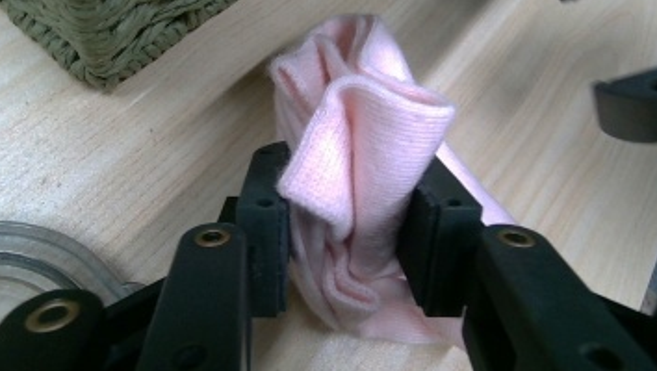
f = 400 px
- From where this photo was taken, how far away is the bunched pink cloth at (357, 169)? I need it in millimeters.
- Approximately 85 millimeters.
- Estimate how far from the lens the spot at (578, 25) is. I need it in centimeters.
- 18.7 centimeters, roughly.
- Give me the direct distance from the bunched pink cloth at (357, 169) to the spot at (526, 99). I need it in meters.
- The distance is about 0.109 meters.
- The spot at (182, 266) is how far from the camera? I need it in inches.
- 2.5 inches or so.
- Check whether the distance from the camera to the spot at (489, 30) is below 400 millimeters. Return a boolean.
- true
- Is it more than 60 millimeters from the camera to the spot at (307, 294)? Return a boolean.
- true
